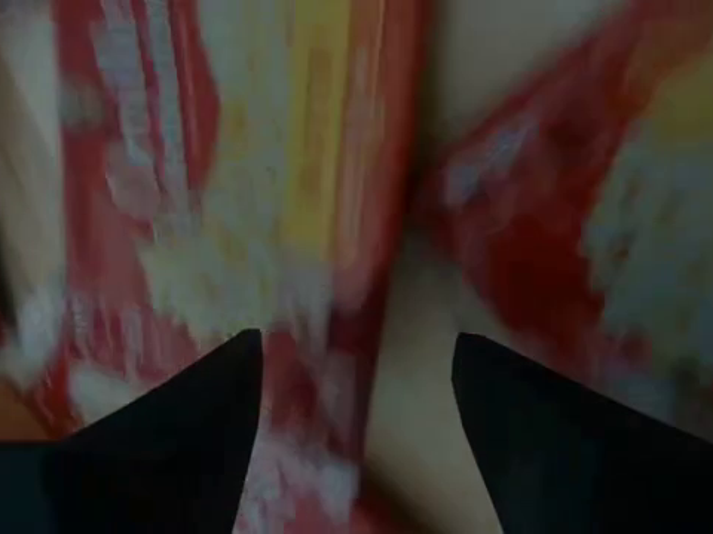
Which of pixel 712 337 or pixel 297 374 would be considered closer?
pixel 712 337

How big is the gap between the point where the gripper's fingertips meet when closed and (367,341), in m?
0.02

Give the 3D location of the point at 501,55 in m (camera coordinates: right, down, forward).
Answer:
(0.031, -0.045, 0.106)

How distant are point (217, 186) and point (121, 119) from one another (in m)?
0.04

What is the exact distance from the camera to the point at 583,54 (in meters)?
0.09

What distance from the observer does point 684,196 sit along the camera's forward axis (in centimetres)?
9.1

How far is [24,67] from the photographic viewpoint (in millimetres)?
156

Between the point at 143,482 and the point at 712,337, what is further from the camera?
the point at 712,337

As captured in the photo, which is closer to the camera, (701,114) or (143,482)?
(143,482)

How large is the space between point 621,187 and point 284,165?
0.244 ft

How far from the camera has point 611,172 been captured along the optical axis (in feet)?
0.31

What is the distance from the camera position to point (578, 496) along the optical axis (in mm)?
66

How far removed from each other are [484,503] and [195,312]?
0.10 meters

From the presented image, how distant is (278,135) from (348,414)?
78 mm

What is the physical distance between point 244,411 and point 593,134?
3.27 inches

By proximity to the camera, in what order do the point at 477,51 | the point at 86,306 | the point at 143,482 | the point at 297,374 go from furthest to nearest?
the point at 86,306 > the point at 297,374 > the point at 477,51 > the point at 143,482

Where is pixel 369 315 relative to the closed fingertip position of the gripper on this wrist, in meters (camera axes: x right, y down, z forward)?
(0.001, -0.008, 0.014)

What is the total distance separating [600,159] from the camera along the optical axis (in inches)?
3.72

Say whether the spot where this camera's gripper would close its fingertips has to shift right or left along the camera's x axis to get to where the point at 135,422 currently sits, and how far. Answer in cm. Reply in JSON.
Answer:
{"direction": "left", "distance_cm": 3.2}

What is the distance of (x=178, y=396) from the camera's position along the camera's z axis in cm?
7.0

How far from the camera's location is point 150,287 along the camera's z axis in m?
0.16

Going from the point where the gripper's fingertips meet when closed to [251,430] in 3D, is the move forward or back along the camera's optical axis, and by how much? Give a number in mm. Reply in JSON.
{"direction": "back", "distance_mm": 19}

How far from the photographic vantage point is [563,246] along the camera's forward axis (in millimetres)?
101

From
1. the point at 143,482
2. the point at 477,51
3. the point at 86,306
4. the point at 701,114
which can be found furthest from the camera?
the point at 86,306

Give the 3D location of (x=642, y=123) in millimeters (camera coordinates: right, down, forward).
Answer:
(51, -26, 90)

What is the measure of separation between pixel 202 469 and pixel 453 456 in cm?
9.3

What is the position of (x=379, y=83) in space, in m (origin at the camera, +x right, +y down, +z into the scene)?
(0.005, -0.039, 0.104)
